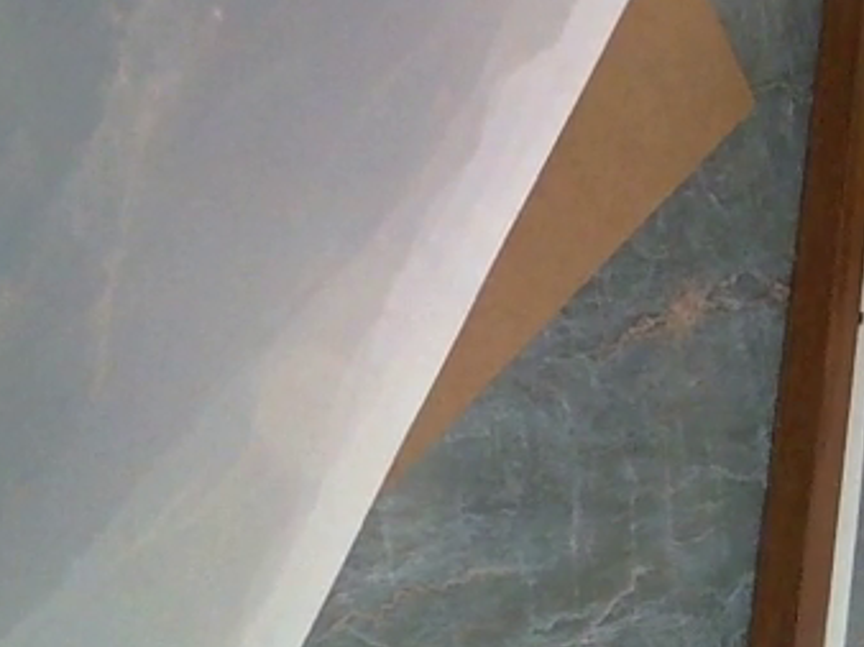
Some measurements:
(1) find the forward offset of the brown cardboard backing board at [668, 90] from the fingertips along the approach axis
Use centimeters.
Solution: 20.1 centimeters along the approach axis.
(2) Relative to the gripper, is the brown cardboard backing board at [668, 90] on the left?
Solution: Nope.
